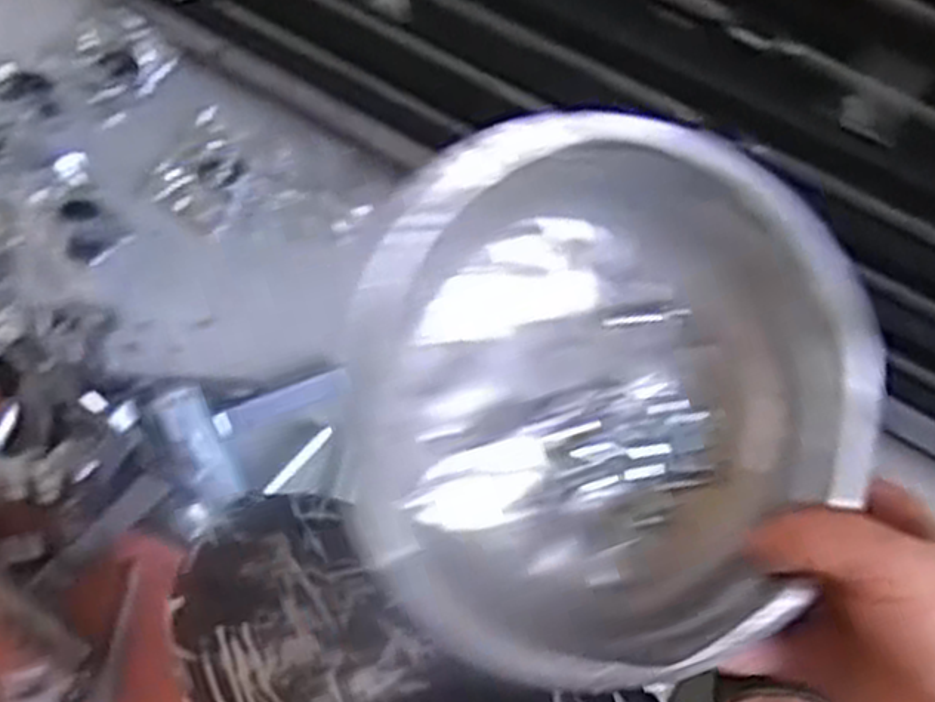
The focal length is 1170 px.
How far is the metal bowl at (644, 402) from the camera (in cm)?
41.2
